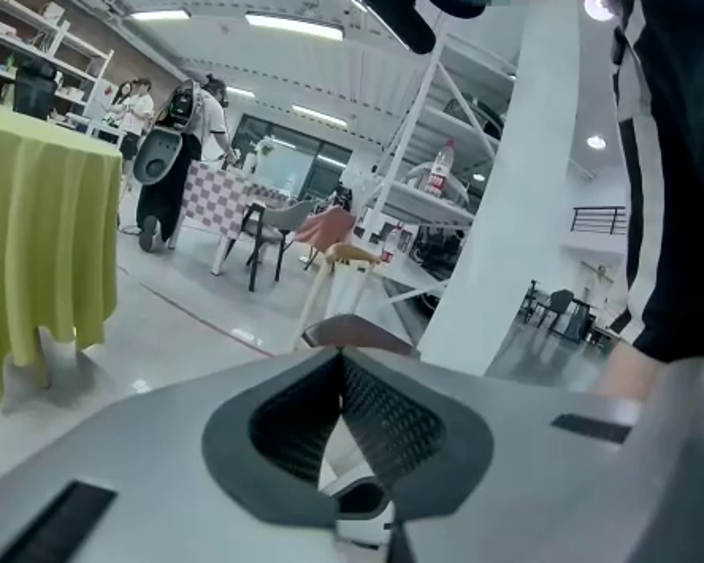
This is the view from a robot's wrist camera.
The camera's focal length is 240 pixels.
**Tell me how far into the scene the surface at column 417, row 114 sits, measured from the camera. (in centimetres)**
The camera is 95.5 cm from the surface at column 417, row 114.

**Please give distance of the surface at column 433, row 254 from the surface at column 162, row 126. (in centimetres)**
I'd say 429.1 cm.

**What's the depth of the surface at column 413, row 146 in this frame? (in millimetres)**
About 1549 mm.

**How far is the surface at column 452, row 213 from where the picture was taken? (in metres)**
The depth is 1.156 m.

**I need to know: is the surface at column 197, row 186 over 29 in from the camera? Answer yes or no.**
Yes

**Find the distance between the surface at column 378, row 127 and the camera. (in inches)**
Depth: 163.2 in.

